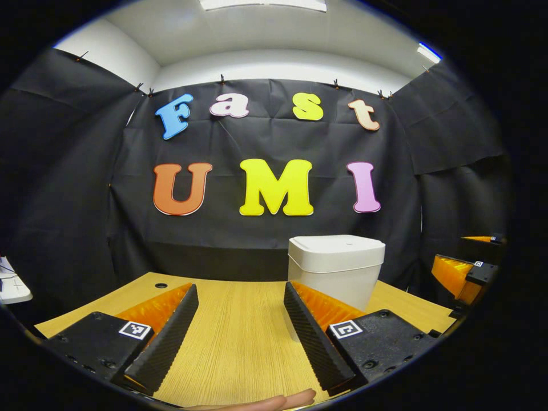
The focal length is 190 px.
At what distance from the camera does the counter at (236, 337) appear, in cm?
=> Close to 32.1 cm.
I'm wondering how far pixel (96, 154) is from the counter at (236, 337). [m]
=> Best guess: 0.989 m.
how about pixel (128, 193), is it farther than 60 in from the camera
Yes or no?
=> no
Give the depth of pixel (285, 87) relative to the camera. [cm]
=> The camera is 90.3 cm from pixel (285, 87).
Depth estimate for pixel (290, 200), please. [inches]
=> Roughly 31.7 in.
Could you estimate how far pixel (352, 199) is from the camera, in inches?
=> It's about 33.5 in away.
